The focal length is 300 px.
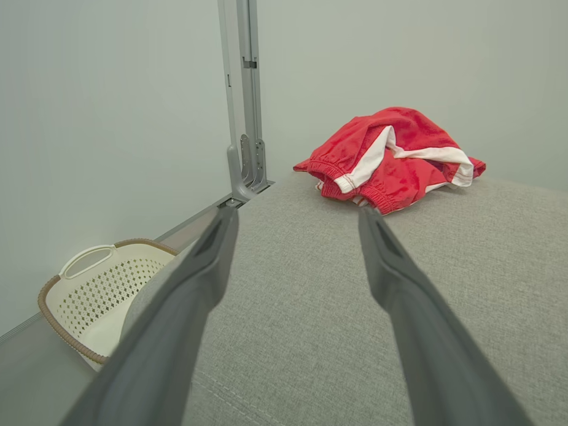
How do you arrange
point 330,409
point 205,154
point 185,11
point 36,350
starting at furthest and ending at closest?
1. point 205,154
2. point 185,11
3. point 36,350
4. point 330,409

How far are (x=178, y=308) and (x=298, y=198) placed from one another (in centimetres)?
37.3

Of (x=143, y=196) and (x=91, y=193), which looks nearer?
(x=91, y=193)

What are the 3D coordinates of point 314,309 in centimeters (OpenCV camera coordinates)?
(2.7, 8.6, 27.2)

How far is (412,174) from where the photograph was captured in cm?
39.9

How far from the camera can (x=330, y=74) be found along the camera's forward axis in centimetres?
84.4

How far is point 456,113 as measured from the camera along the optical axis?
0.734 meters

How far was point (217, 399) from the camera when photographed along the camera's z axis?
230 mm

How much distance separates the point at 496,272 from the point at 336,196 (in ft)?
0.622

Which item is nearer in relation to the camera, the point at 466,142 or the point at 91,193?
the point at 91,193

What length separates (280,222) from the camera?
38.6 cm

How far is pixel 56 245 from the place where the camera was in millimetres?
628

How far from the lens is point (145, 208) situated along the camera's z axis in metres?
0.781

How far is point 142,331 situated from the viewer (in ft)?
0.209

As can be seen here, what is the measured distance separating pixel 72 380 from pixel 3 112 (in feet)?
1.646

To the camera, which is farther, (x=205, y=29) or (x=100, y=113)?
(x=205, y=29)

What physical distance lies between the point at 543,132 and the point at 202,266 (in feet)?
2.874

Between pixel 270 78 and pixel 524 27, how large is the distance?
65.2 centimetres

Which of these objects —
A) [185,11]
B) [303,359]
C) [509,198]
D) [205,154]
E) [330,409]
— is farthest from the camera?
[205,154]

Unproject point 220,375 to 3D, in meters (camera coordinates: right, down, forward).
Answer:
(-0.050, 0.129, 0.241)

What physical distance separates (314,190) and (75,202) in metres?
0.518

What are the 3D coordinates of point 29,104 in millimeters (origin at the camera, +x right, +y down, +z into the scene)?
(-452, -194, 519)

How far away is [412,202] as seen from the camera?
374 millimetres
